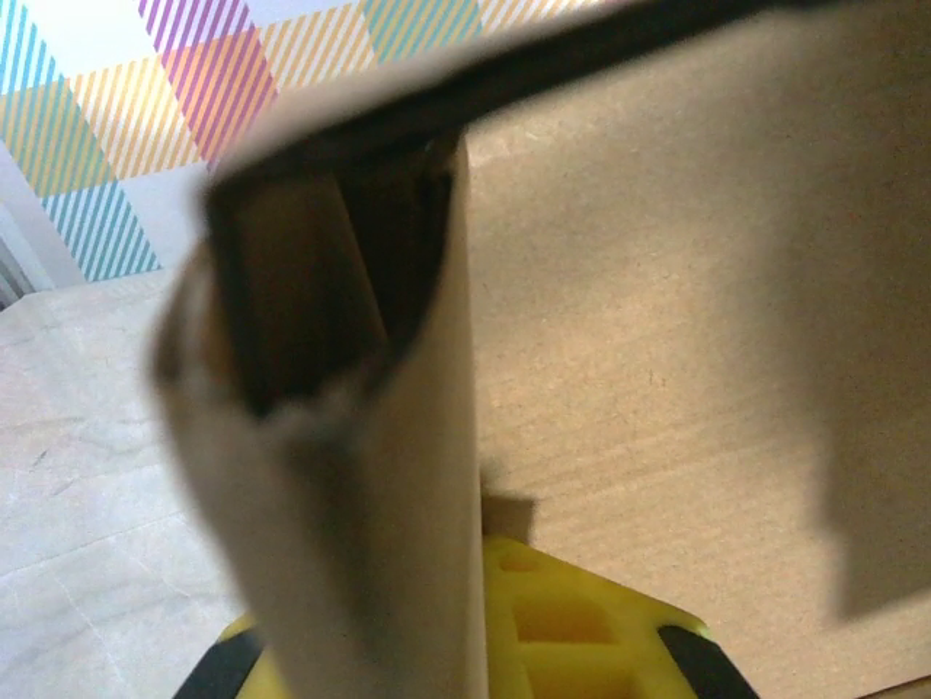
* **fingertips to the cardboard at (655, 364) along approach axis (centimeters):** 1
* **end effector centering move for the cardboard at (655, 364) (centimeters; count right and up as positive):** [3, 3]
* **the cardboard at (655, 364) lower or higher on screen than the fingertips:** higher
